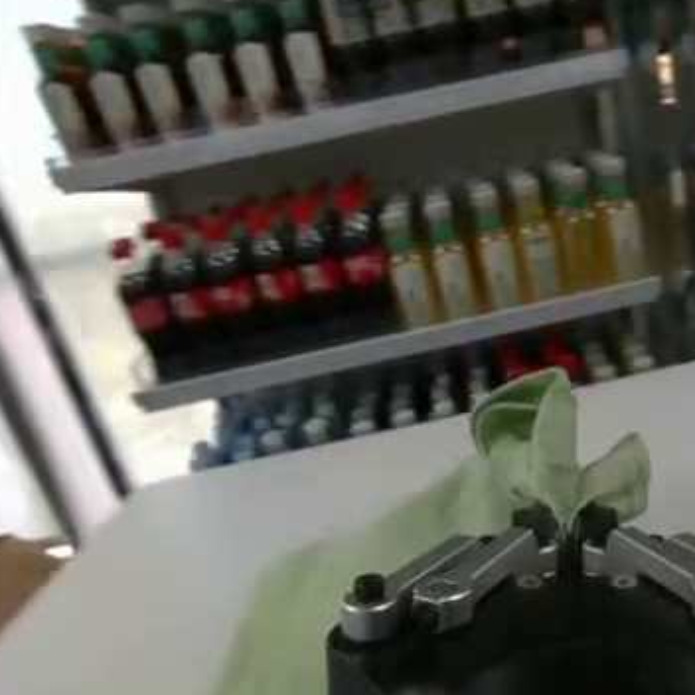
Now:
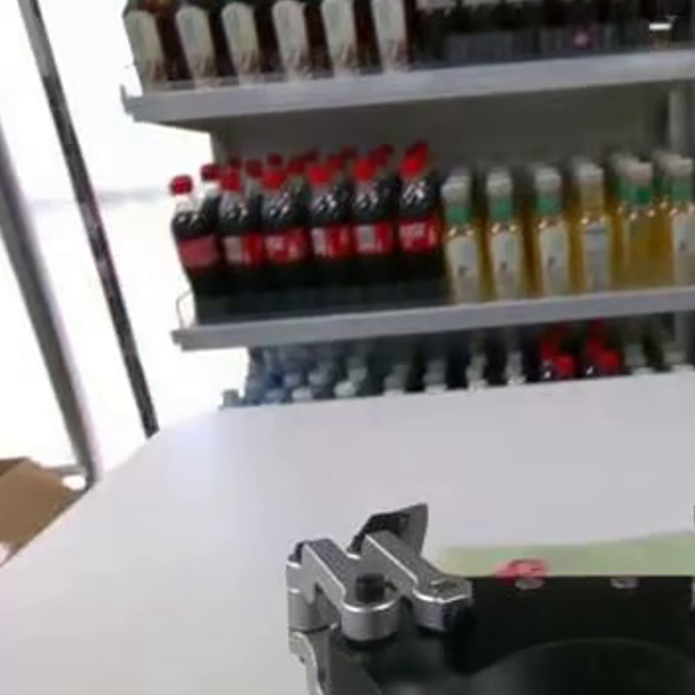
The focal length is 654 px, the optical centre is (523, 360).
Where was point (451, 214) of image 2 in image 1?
[393, 242]
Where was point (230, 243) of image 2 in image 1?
[178, 300]
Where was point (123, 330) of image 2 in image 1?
[82, 398]
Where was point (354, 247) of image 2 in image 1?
[302, 287]
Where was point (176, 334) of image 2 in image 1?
[137, 396]
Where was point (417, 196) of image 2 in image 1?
[357, 228]
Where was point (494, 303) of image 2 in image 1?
[448, 322]
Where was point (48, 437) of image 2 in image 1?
[27, 511]
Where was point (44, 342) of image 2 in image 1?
[9, 419]
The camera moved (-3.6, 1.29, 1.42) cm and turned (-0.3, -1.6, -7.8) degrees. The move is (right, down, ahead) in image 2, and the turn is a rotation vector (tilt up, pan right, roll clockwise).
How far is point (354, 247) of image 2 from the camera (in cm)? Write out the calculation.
Same point in image 1: (302, 287)
Lens distortion: small
Corrected for the turn = (302, 287) rotated by (0.3, 1.6, 7.8) degrees = (334, 256)
Shift in x = 334 − 354 = -20 px
Pixels from centre = 334 − 523 = -189 px
Depth = (focal length × move right − pixels from centre × move ahead) / shift = (654 × (-3.6) − (-189) × 1.42) / (-20) = (-2354.4 − (-268.38)) / (-20) = -2086.02 / (-20) = 104.3 cm
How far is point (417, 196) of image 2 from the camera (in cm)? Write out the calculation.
Same point in image 1: (357, 228)
Lens distortion: small
Corrected for the turn = (357, 228) rotated by (0.3, 1.6, 7.8) degrees = (396, 205)
Shift in x = 396 − 417 = -21 px
Pixels from centre = 396 − 523 = -127 px
Depth = (focal length × move right − pixels from centre × move ahead) / shift = (654 × (-3.6) − (-127) × 1.42) / (-21) = (-2354.4 − (-180.34)) / (-21) = -2174.06 / (-21) = 103.5 cm
